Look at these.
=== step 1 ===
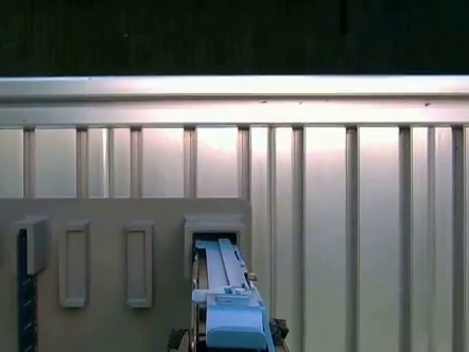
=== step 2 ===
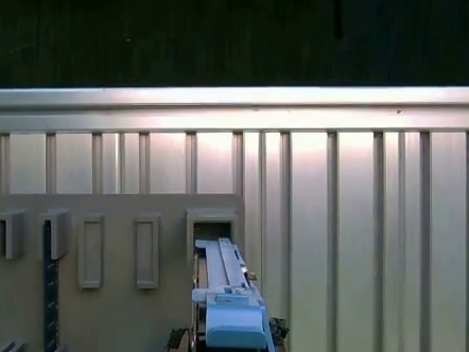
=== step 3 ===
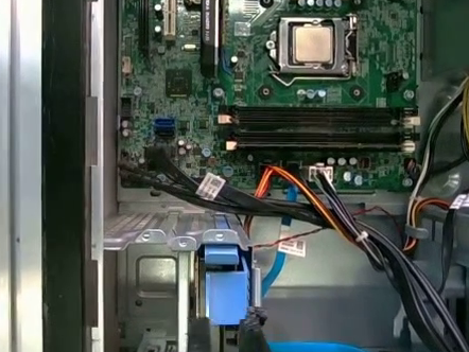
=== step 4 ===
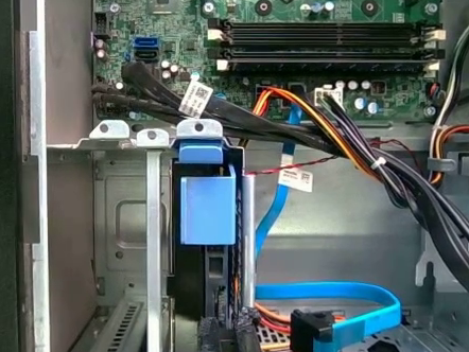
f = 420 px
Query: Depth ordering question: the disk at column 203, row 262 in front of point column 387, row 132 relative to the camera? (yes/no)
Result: Yes
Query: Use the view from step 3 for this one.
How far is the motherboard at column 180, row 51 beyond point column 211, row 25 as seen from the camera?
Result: Around 6.8 centimetres deeper.
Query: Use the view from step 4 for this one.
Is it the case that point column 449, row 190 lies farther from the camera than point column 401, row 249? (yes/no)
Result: No
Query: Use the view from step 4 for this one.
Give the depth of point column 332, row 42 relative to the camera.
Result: 29.3 centimetres or so.
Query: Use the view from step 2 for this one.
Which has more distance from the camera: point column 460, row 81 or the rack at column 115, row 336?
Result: I think point column 460, row 81.
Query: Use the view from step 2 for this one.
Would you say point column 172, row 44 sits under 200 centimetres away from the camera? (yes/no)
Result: Yes
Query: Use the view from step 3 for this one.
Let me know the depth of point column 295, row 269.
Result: 37.3 centimetres from the camera.
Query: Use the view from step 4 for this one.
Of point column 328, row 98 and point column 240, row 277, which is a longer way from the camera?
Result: Point column 328, row 98 is the farther one.
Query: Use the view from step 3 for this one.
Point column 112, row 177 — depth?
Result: Approximately 31.6 centimetres.
